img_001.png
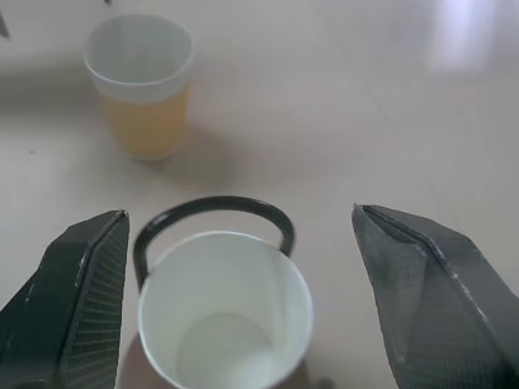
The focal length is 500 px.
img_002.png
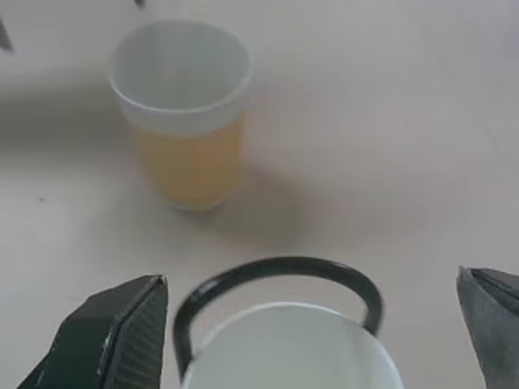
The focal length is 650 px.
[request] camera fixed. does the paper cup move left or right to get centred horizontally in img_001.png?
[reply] right
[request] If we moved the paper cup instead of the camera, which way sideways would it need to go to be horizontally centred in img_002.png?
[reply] right
